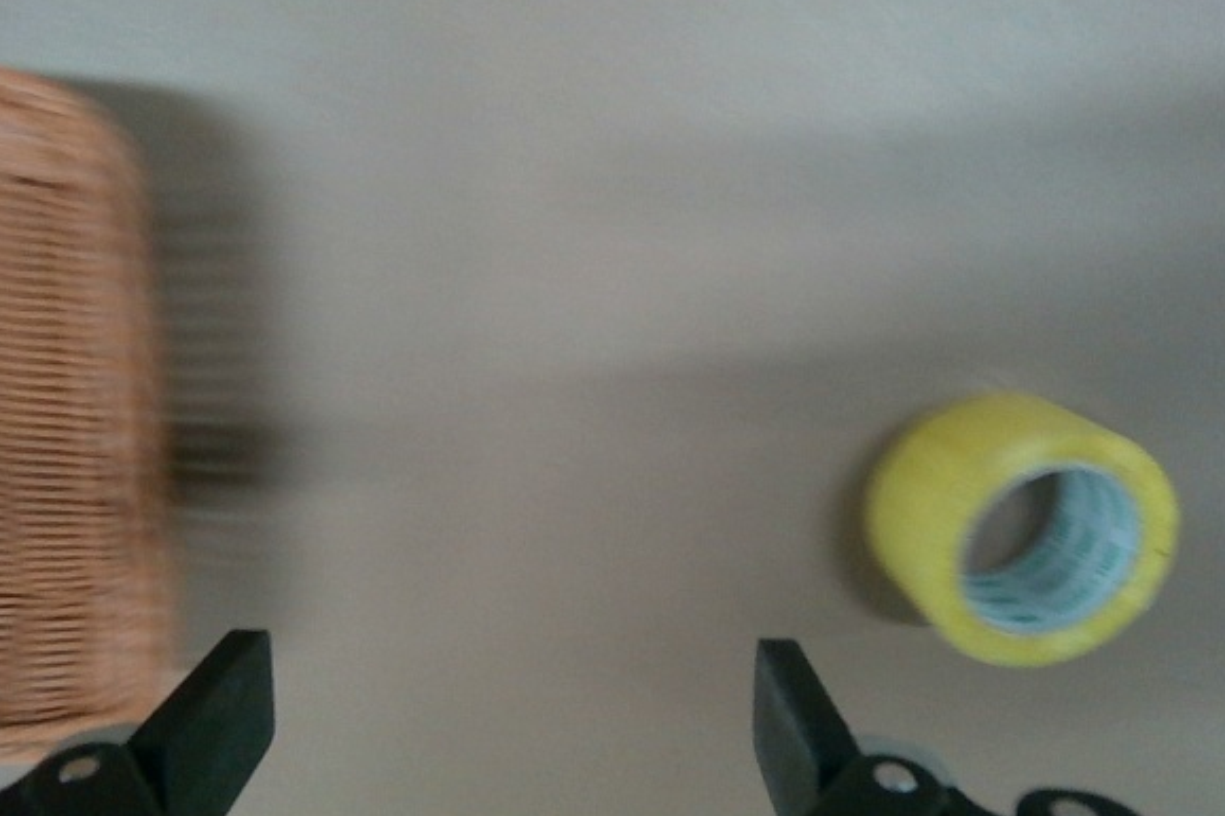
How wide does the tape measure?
Approximately 0.103 meters.
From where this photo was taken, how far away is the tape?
Approximately 0.350 meters.
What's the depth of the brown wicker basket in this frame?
Approximately 0.339 meters.
